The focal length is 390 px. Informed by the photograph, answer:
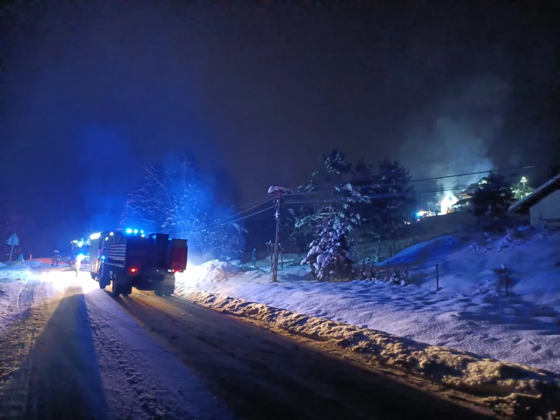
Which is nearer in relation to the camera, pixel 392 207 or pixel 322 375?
pixel 322 375

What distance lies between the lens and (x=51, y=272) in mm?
32312

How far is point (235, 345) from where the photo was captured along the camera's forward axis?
9016mm

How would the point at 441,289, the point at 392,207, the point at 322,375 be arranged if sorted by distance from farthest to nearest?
1. the point at 392,207
2. the point at 441,289
3. the point at 322,375

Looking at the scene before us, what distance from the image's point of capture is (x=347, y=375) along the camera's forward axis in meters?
7.03

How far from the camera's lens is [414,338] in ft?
31.7

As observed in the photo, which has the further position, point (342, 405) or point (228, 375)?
point (228, 375)

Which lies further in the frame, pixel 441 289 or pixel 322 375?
pixel 441 289

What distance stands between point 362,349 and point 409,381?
7.17ft

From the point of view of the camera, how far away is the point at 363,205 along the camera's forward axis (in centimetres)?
3219

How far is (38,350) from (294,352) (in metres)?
5.21

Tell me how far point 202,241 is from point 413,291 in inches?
1092

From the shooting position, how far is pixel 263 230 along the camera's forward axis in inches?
2114

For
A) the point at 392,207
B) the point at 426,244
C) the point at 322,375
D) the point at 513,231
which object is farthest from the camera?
the point at 392,207

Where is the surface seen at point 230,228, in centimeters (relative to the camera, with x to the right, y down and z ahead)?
(-533, 205, 4266)

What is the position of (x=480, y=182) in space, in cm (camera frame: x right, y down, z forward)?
(2043, -276, 4009)

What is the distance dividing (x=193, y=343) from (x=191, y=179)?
3617 cm

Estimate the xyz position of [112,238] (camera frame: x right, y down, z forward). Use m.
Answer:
(-9.00, 1.52, 21.25)

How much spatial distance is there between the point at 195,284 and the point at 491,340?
1931 centimetres

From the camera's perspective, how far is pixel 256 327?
38.0 feet

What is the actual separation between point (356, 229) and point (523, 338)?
1020 inches

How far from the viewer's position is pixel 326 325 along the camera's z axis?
443 inches

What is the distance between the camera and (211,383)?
6199mm
